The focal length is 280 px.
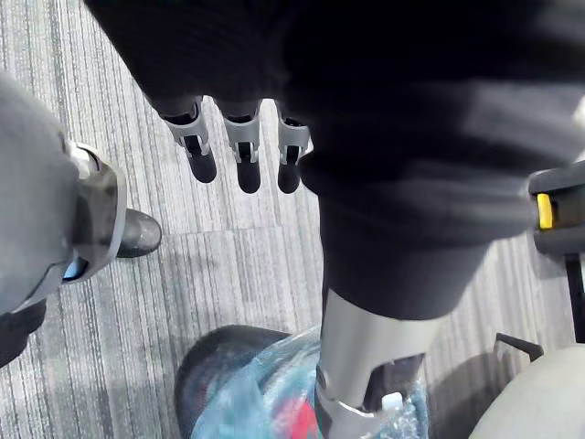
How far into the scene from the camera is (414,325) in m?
0.073

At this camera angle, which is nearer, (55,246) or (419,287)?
(419,287)

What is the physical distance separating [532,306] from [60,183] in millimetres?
1259

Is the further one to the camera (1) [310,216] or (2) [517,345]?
(2) [517,345]

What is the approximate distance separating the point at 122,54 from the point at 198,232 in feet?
1.319

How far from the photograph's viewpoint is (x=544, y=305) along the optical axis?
0.997 m

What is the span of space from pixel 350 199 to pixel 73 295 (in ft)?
1.456

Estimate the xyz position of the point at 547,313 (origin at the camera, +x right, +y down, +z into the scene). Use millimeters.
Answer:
(912, 308, 1005)

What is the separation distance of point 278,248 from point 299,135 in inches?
15.33

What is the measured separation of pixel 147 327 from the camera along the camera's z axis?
402 millimetres

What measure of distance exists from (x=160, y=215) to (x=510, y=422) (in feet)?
2.078

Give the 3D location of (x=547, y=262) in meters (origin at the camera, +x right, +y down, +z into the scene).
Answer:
(0.942, 0.128, 1.043)

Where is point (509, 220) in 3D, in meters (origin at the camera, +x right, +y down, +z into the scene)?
(0.047, -0.002, 0.061)

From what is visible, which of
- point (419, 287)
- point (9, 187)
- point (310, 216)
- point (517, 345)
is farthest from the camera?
point (517, 345)

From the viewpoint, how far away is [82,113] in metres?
0.401

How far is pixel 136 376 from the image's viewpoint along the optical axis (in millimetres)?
387

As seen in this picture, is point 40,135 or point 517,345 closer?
point 40,135

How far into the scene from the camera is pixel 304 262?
53.8 centimetres

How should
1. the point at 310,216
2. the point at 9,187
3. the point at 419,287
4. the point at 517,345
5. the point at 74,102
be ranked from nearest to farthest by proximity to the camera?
the point at 419,287 → the point at 9,187 → the point at 74,102 → the point at 310,216 → the point at 517,345

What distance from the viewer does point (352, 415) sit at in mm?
90

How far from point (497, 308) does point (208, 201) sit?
0.887 m

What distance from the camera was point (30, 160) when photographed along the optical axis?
0.122 metres

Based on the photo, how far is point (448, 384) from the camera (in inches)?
27.23
